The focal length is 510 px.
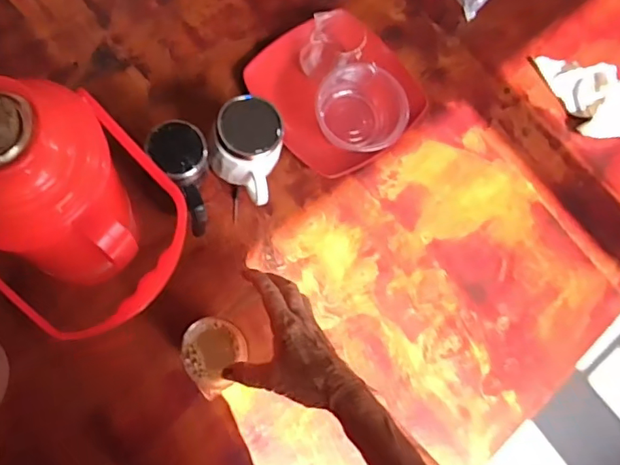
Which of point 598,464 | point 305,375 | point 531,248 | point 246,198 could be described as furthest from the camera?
point 598,464

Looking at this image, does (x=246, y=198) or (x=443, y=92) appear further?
(x=443, y=92)

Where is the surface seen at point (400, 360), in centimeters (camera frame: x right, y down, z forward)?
(10.0, 14.7, 67.1)

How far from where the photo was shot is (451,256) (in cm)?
71.3

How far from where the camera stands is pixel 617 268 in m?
0.757

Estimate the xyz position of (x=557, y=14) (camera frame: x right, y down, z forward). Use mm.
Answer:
(367, -335, 830)

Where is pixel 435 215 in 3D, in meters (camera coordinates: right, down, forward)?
(0.155, -0.026, 0.712)

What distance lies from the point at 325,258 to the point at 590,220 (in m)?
0.365

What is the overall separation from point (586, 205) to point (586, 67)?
19.2cm

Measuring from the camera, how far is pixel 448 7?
0.763 meters

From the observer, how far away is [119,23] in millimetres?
660

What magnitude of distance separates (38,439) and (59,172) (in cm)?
37.9

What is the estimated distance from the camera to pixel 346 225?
684mm

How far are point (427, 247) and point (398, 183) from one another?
0.089 meters

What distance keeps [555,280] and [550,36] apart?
361 mm

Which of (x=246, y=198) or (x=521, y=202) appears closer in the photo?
(x=246, y=198)

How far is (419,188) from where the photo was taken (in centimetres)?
71.6

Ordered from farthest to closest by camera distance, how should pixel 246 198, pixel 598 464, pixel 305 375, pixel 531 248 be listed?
pixel 598 464
pixel 531 248
pixel 246 198
pixel 305 375

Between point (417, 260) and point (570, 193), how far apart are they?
0.237m

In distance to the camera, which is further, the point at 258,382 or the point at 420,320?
the point at 420,320

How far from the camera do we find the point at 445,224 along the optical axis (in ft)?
2.341

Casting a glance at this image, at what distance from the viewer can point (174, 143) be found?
0.650 metres

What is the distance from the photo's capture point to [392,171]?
2.337 feet
